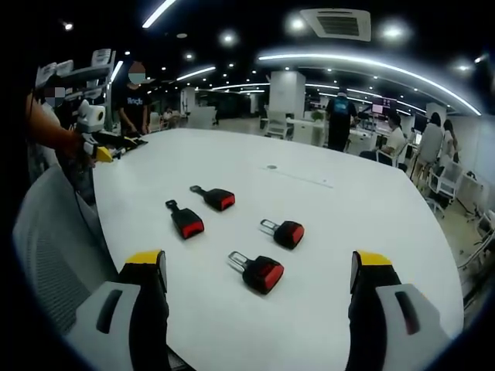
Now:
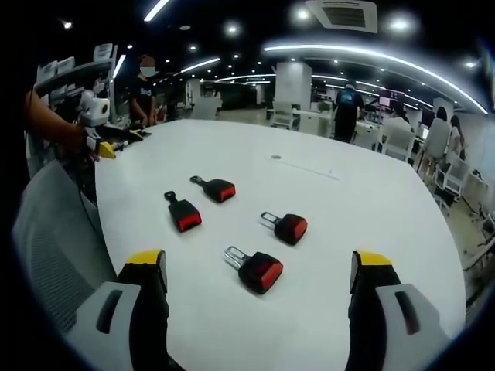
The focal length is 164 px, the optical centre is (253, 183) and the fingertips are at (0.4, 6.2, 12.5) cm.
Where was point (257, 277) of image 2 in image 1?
[260, 278]
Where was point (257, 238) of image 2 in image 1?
[258, 243]
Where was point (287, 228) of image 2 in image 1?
[285, 234]
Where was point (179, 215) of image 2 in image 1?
[182, 223]
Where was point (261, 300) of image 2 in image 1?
[263, 300]
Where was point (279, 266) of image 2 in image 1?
[280, 268]
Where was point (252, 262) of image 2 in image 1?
[255, 265]
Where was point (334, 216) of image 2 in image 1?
[329, 222]
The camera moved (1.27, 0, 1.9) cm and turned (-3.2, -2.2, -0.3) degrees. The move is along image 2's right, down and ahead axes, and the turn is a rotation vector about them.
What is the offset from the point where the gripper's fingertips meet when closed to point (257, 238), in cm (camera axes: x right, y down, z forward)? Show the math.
Same point in image 1: (258, 243)
Lens distortion: small
Corrected for the turn = (258, 243) rotated by (3.2, 2.2, 0.3) degrees = (264, 233)
Parallax in x = 264 - 257 = 7 px, too small to triangulate
Estimated depth: about 28.0 cm
Right of the camera: about 0.8 cm
Down from the camera: about 9.9 cm
Offset = (right, down, depth) - fingertips = (0.8, 9.9, 28.0) - (0.4, 6.2, 12.5) = (0.4, 3.7, 15.5) cm
Between the fingers? no
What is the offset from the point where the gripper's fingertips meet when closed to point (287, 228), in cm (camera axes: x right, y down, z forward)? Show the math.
Same point in image 1: (285, 234)
Lens distortion: small
Corrected for the turn = (285, 234) rotated by (3.2, 2.2, 0.3) degrees = (291, 225)
Parallax in x = 291 - 287 = 4 px, too small to triangulate
Estimated depth: about 26.6 cm
Right of the camera: about 5.7 cm
Down from the camera: about 7.7 cm
Offset = (right, down, depth) - fingertips = (5.7, 7.7, 26.6) - (0.4, 6.2, 12.5) = (5.3, 1.5, 14.1) cm
Between the fingers? no
